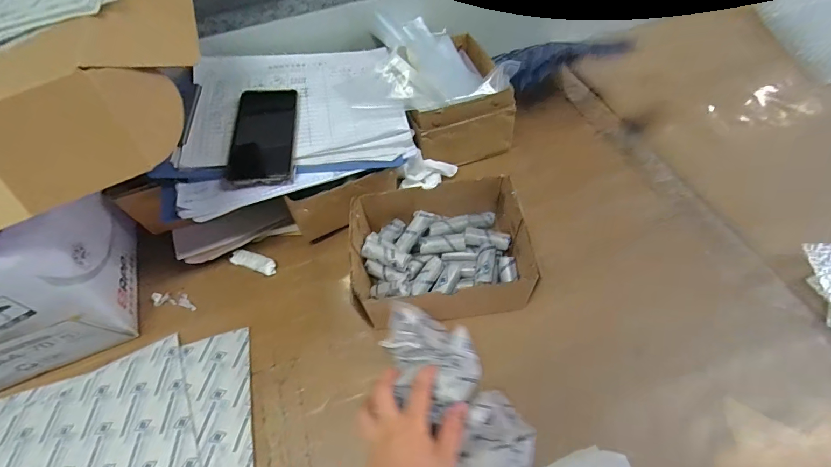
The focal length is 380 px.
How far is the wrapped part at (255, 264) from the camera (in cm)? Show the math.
Edges: (231, 254), (276, 270)
Physical size ≈ 6.9 cm
Size in the image = √((276 − 231)² + (270 − 254)²) = 48 px
Depth = focal length × physical size ÷ size in the image = 380 × 6.9 ÷ 48 = 54.6 cm
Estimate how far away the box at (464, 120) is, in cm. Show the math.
Edges: (459, 34), (459, 166)
Physical size ≈ 21.2 cm
Size in the image = 166 − 34 = 132 px
Depth = focal length × physical size ÷ size in the image = 380 × 21.2 ÷ 132 = 61.0 cm
